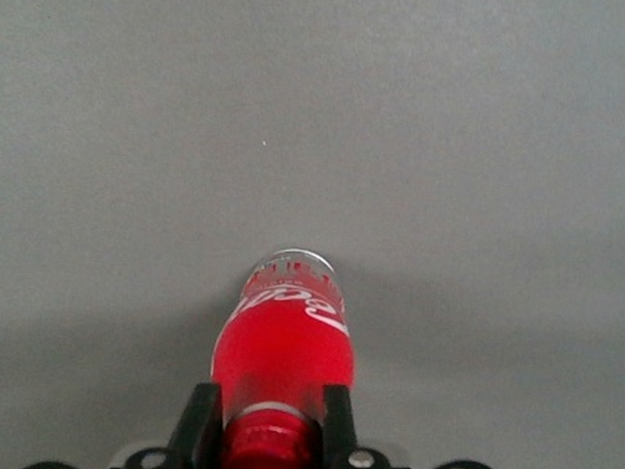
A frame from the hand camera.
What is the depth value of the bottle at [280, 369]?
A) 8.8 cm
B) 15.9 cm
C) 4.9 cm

B) 15.9 cm

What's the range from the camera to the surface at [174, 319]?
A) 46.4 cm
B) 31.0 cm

B) 31.0 cm

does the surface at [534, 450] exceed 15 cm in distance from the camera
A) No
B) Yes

B) Yes

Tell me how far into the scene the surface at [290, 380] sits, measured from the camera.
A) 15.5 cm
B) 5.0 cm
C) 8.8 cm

A) 15.5 cm

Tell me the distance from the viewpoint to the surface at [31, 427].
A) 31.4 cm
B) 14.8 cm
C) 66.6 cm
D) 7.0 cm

A) 31.4 cm

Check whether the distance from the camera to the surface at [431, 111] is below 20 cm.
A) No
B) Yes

A) No

